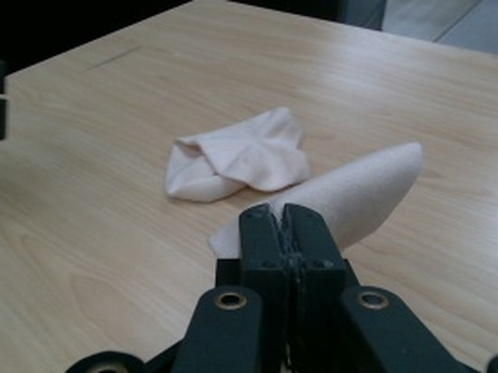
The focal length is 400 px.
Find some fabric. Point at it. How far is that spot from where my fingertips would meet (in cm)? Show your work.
Where the fingertips would meet: pixel (276, 239), depth ≈ 11.2 cm
Fabric: pixel (239, 156), depth ≈ 29.0 cm
Ahead = object depth - fingertip depth = 29.0 - 11.2 = 17.8 cm
Right of the fingertips ≈ -1.3 cm
Down from the fingertips ≈ -5.1 cm
Straight-line distance = √(ahead² + right² + down²) = √(17.8² + (-1.3)² + (-5.1)²) = 18.6 cm
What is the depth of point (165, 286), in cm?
23.6
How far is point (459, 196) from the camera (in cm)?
27.8
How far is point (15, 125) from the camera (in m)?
0.38
